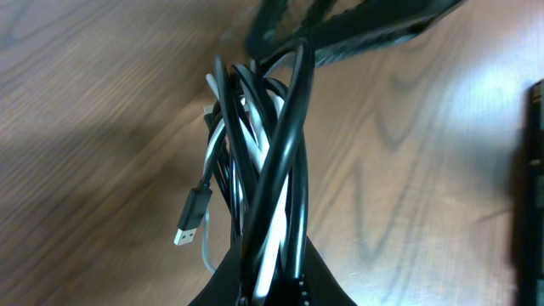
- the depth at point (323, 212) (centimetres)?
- 29.1 centimetres or so.
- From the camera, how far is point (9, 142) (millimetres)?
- It's roughly 273 millimetres from the lens.
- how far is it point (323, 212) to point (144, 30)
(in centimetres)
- ~32.0 centimetres
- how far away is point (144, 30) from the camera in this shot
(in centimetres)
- Somewhere near 35.7 centimetres.
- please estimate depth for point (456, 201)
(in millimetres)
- Close to 321 millimetres.
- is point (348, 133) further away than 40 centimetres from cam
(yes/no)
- no
